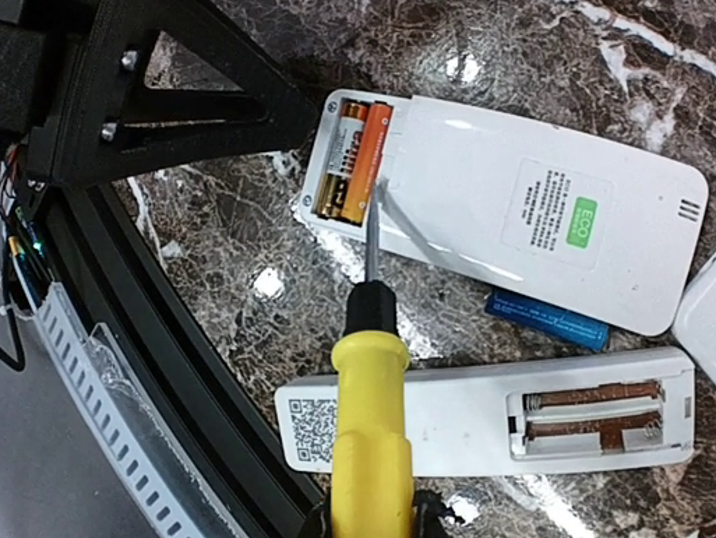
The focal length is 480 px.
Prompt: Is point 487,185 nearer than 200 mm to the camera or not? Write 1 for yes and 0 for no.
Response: 1

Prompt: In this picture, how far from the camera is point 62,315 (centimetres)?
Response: roughly 26.6 cm

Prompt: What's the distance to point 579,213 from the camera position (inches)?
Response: roughly 5.2 in

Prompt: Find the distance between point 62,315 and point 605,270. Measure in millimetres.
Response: roughly 298 mm

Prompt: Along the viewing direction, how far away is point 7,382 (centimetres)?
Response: roughly 31.5 cm

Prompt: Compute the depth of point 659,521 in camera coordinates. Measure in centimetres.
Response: roughly 13.6 cm

